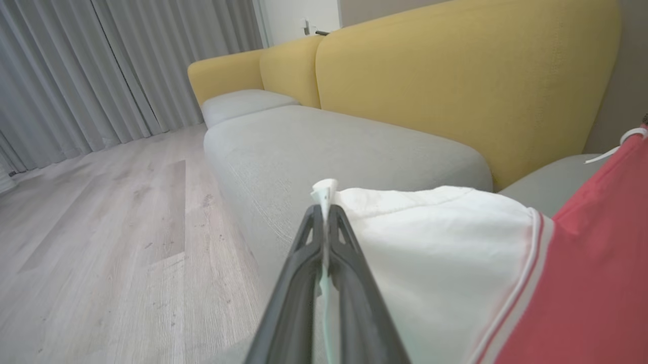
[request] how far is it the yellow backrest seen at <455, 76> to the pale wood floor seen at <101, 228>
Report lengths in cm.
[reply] About 163 cm.
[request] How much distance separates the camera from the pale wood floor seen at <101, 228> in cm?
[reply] About 120 cm.
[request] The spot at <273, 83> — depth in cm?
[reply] About 204 cm.
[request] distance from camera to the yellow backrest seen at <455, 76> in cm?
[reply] About 64 cm.
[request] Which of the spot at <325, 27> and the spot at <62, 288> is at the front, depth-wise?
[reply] The spot at <62, 288>.
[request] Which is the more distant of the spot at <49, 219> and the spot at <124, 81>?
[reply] The spot at <124, 81>.
